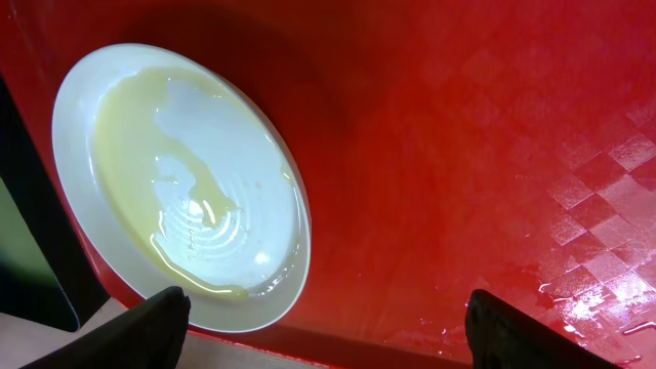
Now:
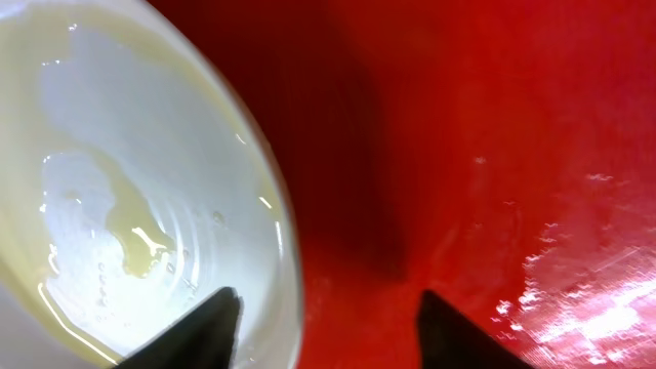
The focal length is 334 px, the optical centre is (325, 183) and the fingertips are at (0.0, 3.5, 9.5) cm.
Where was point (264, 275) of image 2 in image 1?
[289, 222]
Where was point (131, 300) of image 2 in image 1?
[208, 245]
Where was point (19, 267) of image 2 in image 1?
[138, 227]
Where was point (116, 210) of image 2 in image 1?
[197, 186]
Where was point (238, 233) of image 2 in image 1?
[271, 195]
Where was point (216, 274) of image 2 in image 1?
[260, 223]
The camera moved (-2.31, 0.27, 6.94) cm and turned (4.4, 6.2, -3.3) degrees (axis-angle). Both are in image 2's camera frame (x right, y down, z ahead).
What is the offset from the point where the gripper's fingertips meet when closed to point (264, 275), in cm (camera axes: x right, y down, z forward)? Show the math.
Match in image 1: (289, 222)
Lens distortion: small
With the camera's turn undone = (289, 222) rotated by (-4.4, -6.2, 3.3) degrees = (248, 246)
Shift in y = 246 − 275 = -29 px
Pixels from centre = 246 − 183 = 63 px
Depth = (focal length × move down − pixels from centre × move ahead) / shift = (334 × 0.27 − 63 × 6.94) / (-29) = (90.18 − 437.22) / (-29) = -347.04 / (-29) = 12.0 cm
Right of the camera = (x − centre x) × depth / focal length = (264 − 325) × 12.0 / 334 = -2.2 cm
Down from the camera = (y − centre y) × depth / focal length = (275 − 183) × 12.0 / 334 = 3.3 cm
Offset = (right, down, depth) − fingertips = (-2.2, 3.3, 12.0) − (0.0, 3.5, 9.5) = (-2.2, -0.2, 2.5) cm
Is that point where the fingertips would close? no
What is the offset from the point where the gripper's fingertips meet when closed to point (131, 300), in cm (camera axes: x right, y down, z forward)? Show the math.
Match in image 1: (208, 245)
Lens distortion: small
With the camera's turn undone = (208, 245) rotated by (-4.4, -6.2, 3.3) degrees = (159, 267)
Shift in y = 267 − 300 = -33 px
Pixels from centre = 267 − 183 = 84 px
Depth = (focal length × move down − pixels from centre × move ahead) / shift = (334 × 0.27 − 84 × 6.94) / (-33) = (90.18 − 582.96) / (-33) = -492.78 / (-33) = 14.9 cm
Right of the camera = (x − centre x) × depth / focal length = (131 − 325) × 14.9 / 334 = -8.7 cm
Down from the camera = (y − centre y) × depth / focal length = (300 − 183) × 14.9 / 334 = 5.2 cm
Offset = (right, down, depth) − fingertips = (-8.7, 5.2, 14.9) − (0.0, 3.5, 9.5) = (-8.7, 1.7, 5.4) cm
Is that point where the fingertips would close? no
